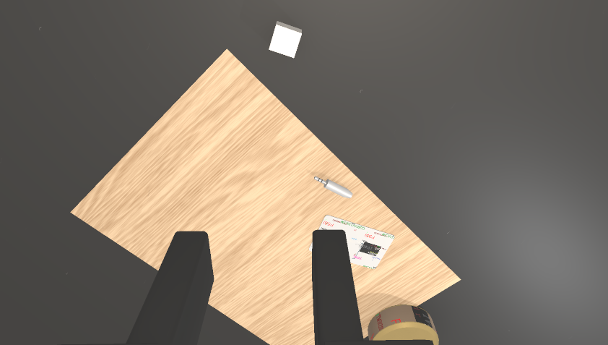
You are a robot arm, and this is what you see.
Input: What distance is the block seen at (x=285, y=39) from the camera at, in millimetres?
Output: approx. 341 mm
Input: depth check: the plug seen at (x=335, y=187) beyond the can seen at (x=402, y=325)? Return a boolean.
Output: false
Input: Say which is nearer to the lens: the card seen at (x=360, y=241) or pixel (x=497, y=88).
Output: pixel (x=497, y=88)
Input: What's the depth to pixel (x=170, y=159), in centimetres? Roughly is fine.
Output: approx. 41 cm
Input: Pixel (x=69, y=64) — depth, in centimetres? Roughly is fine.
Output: approx. 36 cm
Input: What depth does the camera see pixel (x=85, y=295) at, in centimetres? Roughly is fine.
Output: approx. 50 cm
